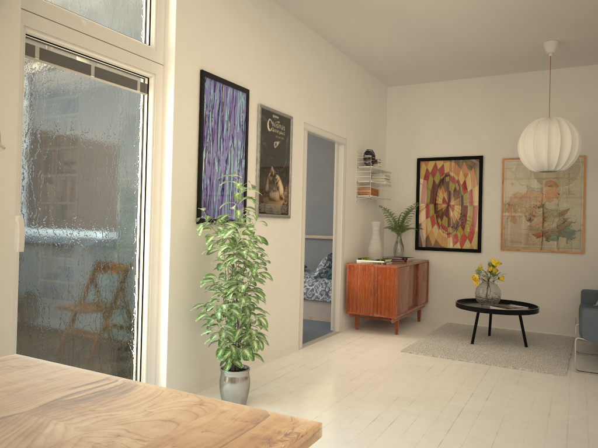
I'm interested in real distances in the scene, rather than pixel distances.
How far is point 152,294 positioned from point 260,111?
1.64m

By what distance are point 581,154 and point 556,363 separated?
96.5 inches

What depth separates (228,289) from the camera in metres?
3.02

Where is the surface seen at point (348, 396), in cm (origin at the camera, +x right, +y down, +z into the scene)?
(32, 115, 339)

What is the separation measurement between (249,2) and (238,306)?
2286 mm

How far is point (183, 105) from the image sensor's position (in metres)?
3.22

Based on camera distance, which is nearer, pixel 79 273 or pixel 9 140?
pixel 9 140

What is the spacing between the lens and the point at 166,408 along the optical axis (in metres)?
0.99

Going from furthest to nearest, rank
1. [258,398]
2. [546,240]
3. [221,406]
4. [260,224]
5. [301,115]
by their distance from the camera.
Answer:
[546,240] → [301,115] → [260,224] → [258,398] → [221,406]

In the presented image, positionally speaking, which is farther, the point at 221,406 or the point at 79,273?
the point at 79,273

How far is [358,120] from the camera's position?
5.77 m

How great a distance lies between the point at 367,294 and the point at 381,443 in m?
2.71

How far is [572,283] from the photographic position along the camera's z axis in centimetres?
559

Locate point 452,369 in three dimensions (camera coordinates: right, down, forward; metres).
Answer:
(1.22, 1.18, 4.09)

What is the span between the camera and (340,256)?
5.40 m

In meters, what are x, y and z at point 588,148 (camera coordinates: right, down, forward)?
(3.10, -0.77, 5.53)

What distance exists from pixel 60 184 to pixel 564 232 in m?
5.08

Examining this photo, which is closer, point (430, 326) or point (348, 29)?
point (348, 29)

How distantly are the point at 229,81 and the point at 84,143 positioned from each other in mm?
1230

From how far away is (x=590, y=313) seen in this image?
3.98 m

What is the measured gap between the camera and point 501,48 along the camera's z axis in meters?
5.10

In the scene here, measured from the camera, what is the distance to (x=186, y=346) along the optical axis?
328 centimetres

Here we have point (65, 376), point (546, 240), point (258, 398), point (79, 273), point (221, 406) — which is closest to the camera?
point (221, 406)
